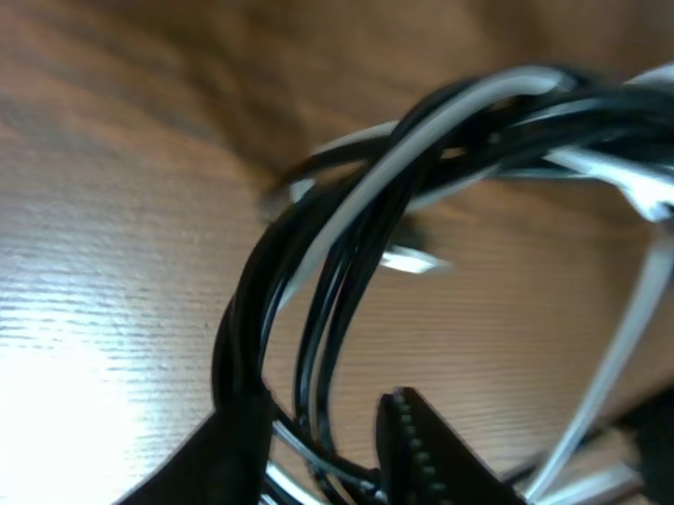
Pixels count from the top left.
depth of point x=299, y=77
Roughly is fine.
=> From the viewpoint of this photo, point x=299, y=77 is 7 in away.
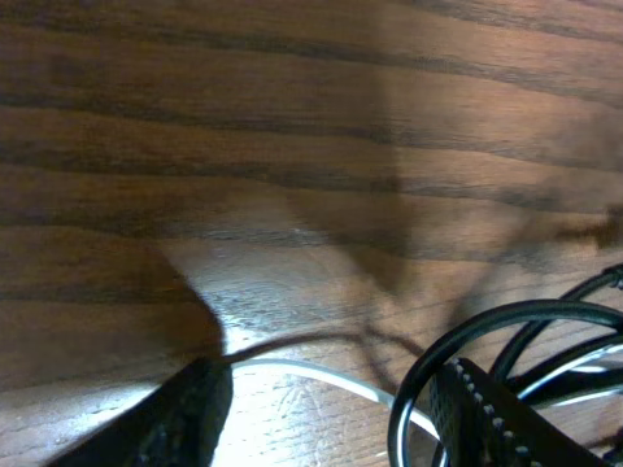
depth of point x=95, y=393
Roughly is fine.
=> From the viewpoint of this photo, point x=95, y=393 is 4 in away.
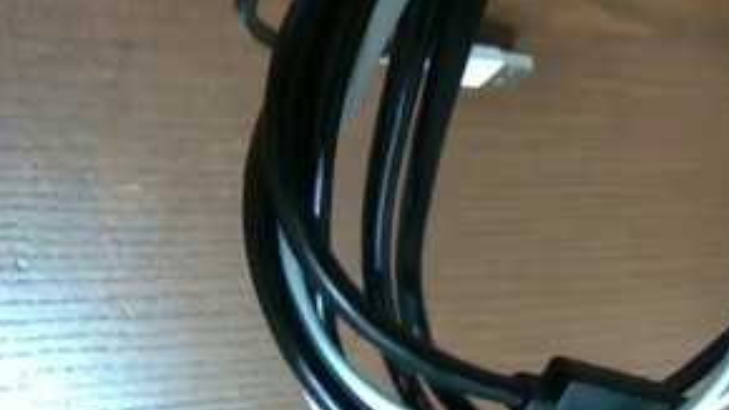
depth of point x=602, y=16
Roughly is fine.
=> From the viewpoint of this photo, point x=602, y=16 is 10 in away.
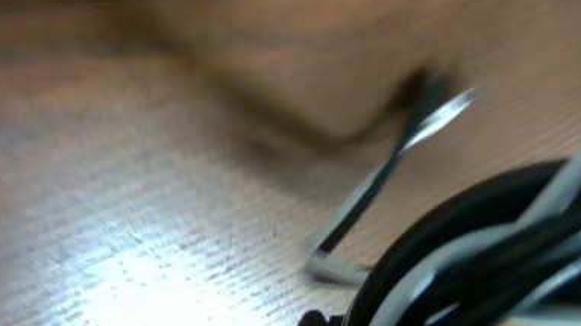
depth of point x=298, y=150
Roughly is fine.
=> From the viewpoint of this photo, point x=298, y=150 is 7 in away.
